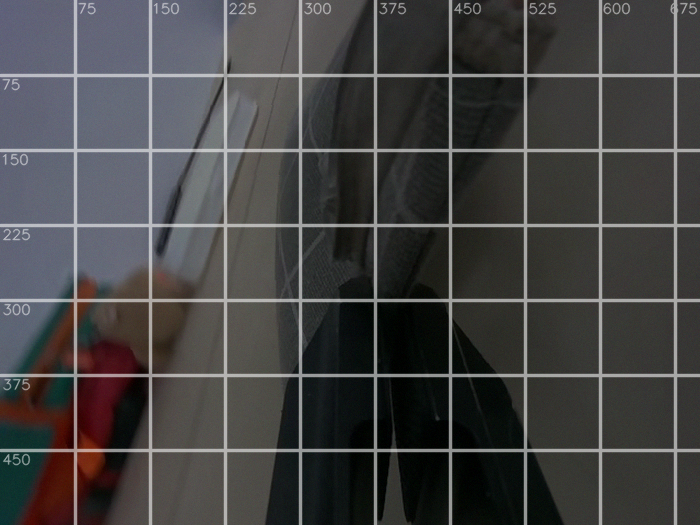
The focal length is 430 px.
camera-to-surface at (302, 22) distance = 0.43 m
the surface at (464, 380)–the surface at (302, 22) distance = 0.46 m
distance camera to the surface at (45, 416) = 0.37 m
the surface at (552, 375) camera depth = 0.09 m
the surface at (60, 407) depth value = 0.38 m
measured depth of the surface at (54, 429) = 0.37 m
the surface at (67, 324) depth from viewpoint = 0.40 m
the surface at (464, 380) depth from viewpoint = 0.06 m
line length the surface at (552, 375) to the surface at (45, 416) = 0.42 m
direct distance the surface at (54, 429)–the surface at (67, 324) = 0.09 m
